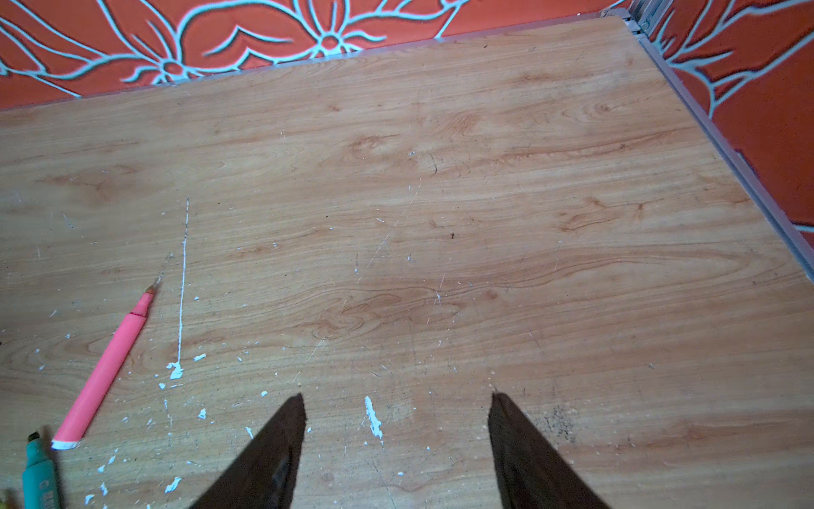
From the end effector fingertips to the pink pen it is 29.5 centimeters.
